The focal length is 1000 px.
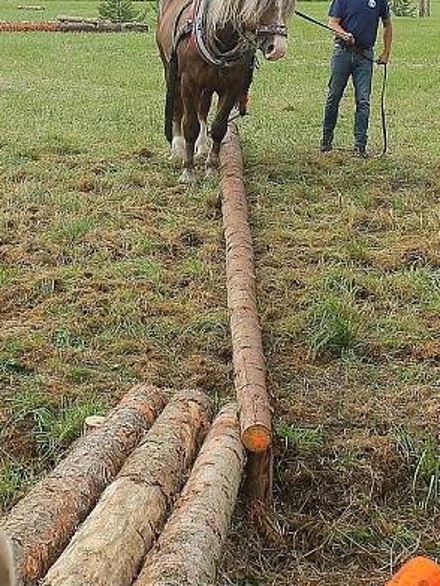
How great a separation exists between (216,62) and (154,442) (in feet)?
15.4

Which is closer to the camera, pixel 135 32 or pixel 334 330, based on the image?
pixel 334 330

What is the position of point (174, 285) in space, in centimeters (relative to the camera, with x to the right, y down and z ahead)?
(-30, -5, 643)

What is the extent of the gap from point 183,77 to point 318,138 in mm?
2542

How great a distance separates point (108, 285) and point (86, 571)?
333cm

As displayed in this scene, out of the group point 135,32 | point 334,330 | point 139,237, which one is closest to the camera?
point 334,330

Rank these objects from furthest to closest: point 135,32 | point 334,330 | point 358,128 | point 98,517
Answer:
point 135,32, point 358,128, point 334,330, point 98,517

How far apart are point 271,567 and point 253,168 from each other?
5.54 metres

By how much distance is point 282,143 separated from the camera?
34.0 feet

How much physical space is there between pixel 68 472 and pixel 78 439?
628mm

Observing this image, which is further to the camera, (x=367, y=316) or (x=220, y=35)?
(x=220, y=35)

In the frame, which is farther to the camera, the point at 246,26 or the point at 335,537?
the point at 246,26

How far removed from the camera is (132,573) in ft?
11.1

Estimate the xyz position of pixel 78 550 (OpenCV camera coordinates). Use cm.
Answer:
(-47, 86, 330)

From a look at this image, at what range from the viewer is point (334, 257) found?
6.88 metres

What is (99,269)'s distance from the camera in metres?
6.59

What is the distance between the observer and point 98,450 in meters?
4.16

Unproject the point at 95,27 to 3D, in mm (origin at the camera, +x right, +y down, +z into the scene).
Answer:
(-2965, -6284, 23506)

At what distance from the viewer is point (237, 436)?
14.4 feet

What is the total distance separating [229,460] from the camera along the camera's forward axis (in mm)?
4150

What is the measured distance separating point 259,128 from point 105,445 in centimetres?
744

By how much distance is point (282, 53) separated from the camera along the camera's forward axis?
26.0 ft

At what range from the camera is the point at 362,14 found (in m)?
9.03
